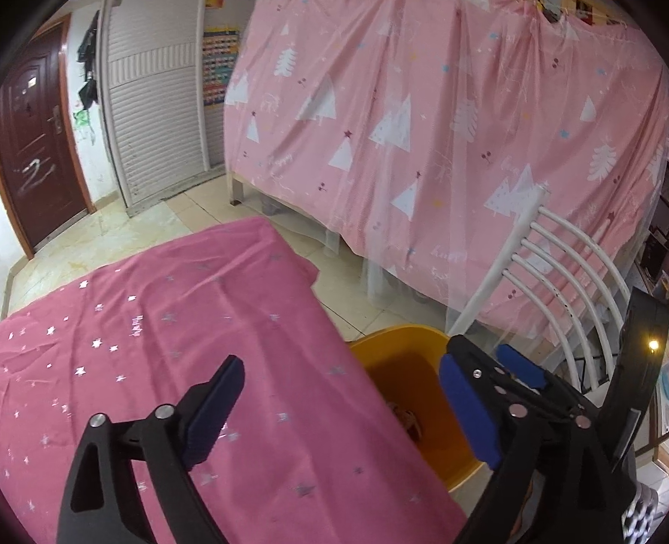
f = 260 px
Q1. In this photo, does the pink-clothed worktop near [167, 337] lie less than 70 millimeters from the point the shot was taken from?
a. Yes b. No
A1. b

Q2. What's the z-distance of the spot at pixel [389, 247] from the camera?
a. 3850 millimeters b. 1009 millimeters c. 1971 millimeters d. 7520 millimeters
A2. b

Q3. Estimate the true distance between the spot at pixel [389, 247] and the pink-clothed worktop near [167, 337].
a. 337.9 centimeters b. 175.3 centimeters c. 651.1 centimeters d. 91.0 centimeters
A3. d

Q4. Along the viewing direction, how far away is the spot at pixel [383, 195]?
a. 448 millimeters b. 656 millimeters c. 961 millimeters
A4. c

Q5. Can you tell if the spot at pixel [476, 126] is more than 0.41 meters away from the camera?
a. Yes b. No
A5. a

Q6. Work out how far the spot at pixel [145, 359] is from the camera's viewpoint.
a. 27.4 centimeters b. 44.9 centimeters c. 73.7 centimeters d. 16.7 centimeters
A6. d

